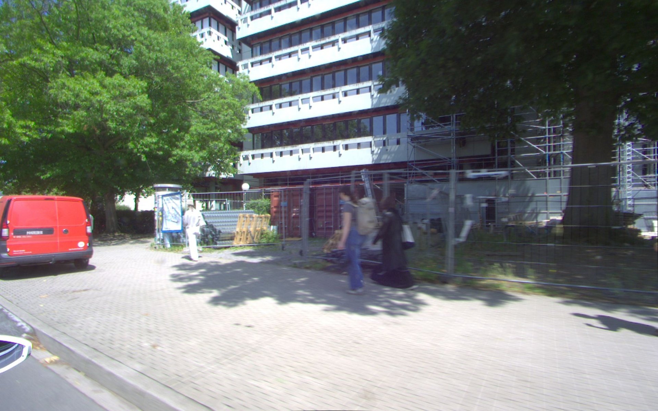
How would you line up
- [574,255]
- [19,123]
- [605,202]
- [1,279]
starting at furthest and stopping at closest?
1. [19,123]
2. [605,202]
3. [574,255]
4. [1,279]

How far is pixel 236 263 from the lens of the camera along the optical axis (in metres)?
8.78

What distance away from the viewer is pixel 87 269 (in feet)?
27.8

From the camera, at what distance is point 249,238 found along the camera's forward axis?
13566 mm

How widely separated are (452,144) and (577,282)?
20.5 metres

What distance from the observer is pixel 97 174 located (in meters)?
18.0

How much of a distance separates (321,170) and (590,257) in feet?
80.7

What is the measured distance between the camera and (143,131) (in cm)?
1762

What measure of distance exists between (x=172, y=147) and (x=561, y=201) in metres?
23.0

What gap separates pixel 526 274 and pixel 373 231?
156 inches

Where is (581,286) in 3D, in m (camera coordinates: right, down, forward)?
(4.46, 1.27, 5.97)

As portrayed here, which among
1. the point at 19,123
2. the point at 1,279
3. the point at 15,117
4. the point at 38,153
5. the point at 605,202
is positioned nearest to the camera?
the point at 1,279

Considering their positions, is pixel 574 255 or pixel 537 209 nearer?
pixel 574 255

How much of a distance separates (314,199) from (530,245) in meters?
9.97

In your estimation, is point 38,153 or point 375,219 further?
point 38,153

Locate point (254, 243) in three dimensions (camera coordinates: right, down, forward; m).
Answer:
(-3.02, 1.20, 13.50)

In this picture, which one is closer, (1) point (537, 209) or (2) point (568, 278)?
(2) point (568, 278)

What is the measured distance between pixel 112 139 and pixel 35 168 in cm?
389

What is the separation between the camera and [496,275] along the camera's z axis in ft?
22.2

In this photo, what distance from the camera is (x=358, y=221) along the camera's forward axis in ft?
17.7

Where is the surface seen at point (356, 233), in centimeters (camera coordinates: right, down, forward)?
(43, 33, 528)

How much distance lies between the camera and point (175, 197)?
12475 mm

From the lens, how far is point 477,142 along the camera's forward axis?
24.6m
